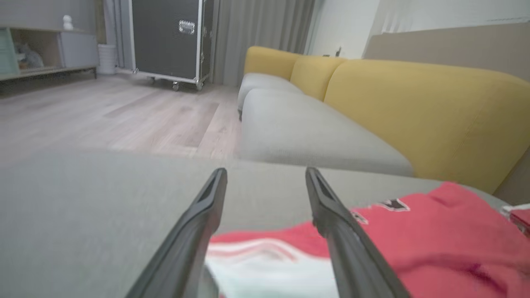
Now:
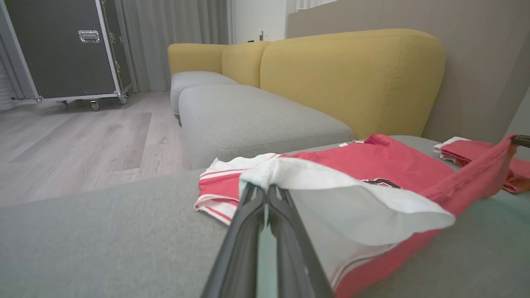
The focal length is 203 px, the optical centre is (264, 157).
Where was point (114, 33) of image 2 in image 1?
[207, 28]
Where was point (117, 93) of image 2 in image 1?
[196, 80]
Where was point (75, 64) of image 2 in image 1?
[169, 49]
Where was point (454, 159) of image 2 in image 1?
[523, 228]
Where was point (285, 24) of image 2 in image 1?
[366, 44]
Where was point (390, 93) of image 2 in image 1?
[467, 138]
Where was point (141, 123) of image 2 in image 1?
[208, 110]
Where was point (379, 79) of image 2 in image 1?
[457, 120]
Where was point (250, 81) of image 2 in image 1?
[316, 93]
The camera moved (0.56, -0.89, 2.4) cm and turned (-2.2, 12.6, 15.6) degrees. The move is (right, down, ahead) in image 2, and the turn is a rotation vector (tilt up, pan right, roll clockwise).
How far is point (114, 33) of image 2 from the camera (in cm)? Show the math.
In image 1: (207, 28)
Lens distortion: too large to triangulate
Depth ≈ 212.0 cm
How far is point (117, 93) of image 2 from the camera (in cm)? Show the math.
In image 1: (196, 80)
Lens distortion: small
With the camera's turn undone = (196, 80) rotated by (2.2, -12.6, -15.6) degrees = (117, 92)
Disparity in y = 92 - 93 = -1 px, too small to triangulate
Depth ≈ 205.2 cm
